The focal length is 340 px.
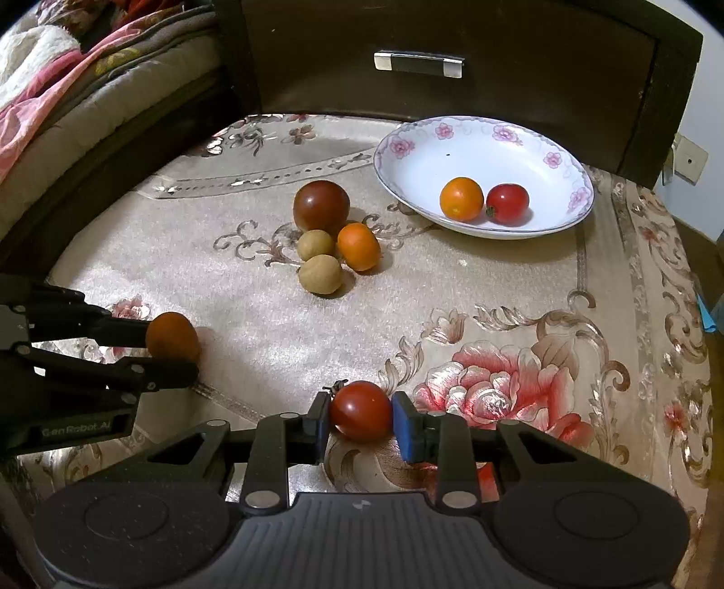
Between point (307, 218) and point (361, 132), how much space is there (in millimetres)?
175

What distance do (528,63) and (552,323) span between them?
0.816ft

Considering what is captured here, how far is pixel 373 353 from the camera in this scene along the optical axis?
0.190 metres

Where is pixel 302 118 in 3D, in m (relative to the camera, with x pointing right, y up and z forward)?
(-0.078, 0.250, 0.357)

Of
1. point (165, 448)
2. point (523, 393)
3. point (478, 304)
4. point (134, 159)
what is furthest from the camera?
point (134, 159)

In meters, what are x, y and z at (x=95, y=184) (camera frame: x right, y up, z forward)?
(-0.298, 0.149, 0.258)

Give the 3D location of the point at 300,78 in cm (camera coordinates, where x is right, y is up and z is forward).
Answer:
(-8.0, 29.5, 32.9)

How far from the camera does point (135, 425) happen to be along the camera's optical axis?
170 mm

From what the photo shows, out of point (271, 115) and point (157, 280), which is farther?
point (271, 115)

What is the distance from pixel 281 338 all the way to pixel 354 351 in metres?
0.047

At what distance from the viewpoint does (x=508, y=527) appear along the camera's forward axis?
46 millimetres

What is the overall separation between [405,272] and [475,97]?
0.219m

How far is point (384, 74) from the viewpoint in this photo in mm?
292

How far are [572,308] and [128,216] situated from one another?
415 mm

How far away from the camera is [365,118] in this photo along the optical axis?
0.341 m

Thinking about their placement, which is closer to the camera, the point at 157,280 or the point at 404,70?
the point at 157,280

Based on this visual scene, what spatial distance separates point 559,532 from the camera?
0.138 ft

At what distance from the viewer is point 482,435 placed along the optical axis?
87 mm

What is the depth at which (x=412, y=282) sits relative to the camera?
215 millimetres

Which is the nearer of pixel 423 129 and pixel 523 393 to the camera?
pixel 523 393

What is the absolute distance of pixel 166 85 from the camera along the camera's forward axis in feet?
0.953

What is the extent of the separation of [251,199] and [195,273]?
3.66 inches

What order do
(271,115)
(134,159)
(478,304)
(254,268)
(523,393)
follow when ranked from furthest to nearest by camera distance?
(271,115)
(134,159)
(254,268)
(478,304)
(523,393)
